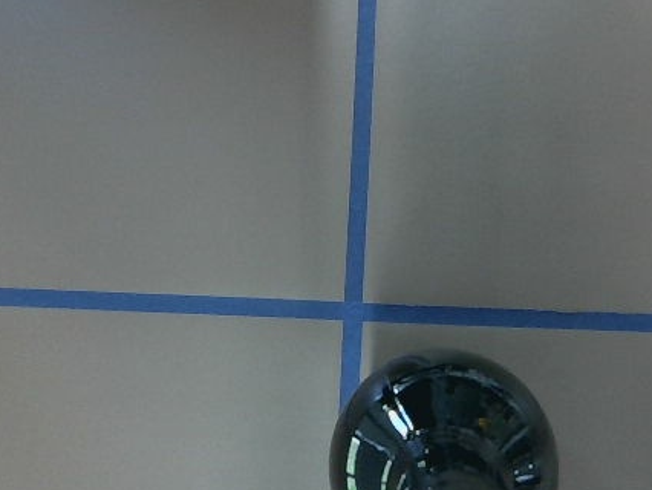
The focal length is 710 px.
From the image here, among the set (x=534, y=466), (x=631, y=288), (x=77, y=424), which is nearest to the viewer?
(x=534, y=466)

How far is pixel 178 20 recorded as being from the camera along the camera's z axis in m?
0.406

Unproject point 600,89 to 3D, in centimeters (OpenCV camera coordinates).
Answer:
(14.9, -8.5, 37.7)

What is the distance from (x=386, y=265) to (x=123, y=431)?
16.5 cm

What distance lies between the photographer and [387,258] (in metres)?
0.379

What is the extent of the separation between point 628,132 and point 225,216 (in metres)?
0.223

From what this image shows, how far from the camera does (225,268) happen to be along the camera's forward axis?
1.273ft

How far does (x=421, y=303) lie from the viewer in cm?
37.5

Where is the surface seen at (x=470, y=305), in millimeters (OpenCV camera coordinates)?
(77, 32, 372)

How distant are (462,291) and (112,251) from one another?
191mm

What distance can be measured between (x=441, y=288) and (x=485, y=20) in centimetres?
15.0

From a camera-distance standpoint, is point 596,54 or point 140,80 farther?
point 140,80

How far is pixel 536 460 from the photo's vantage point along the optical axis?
21.3 cm

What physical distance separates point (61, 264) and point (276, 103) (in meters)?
0.146

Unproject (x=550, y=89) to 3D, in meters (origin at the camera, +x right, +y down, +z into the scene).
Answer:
(0.122, -0.085, 0.380)

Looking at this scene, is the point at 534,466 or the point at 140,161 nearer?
the point at 534,466

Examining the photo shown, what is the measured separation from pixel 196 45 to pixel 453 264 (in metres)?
0.187

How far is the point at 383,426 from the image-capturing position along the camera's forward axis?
0.694 feet

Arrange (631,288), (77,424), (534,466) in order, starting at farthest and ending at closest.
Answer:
(77,424)
(631,288)
(534,466)

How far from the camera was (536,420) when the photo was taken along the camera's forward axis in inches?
8.60

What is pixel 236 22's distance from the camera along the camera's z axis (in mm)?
403

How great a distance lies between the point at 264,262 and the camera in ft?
1.267
